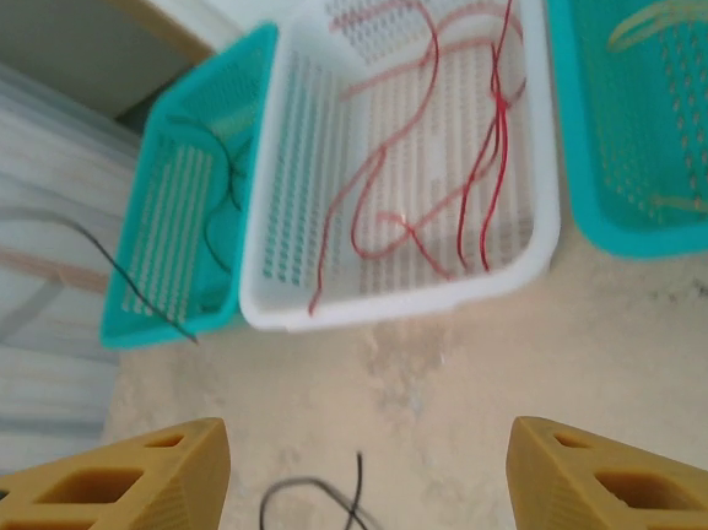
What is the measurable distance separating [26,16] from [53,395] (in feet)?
9.05

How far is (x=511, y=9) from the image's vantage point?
43.3 centimetres

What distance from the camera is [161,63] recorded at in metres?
2.93

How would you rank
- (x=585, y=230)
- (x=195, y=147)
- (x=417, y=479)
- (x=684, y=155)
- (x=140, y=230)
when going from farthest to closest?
1. (x=195, y=147)
2. (x=140, y=230)
3. (x=417, y=479)
4. (x=684, y=155)
5. (x=585, y=230)

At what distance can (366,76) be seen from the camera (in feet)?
1.78

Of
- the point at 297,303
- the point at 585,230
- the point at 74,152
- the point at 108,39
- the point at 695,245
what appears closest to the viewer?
the point at 695,245

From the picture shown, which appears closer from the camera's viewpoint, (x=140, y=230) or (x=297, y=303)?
(x=297, y=303)

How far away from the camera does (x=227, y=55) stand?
0.58 metres

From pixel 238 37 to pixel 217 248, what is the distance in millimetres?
322

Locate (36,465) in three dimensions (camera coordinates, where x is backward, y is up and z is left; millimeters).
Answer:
(-698, -288, 456)

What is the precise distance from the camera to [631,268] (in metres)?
0.32

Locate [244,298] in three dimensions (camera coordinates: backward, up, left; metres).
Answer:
(-0.404, -0.028, 0.091)

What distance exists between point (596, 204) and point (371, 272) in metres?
0.24

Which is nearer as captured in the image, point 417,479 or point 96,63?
point 417,479

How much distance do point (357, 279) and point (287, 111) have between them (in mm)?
181

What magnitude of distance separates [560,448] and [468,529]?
0.31m

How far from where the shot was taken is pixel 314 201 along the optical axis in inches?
18.58

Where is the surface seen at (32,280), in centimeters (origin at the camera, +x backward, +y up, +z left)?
(-73.2, -2.3, 48.3)

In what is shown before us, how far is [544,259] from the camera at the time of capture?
249 mm

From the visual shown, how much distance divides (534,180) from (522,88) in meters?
0.17

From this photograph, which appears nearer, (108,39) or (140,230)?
(140,230)

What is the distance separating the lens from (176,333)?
46.3cm

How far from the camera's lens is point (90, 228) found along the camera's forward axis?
0.81 metres
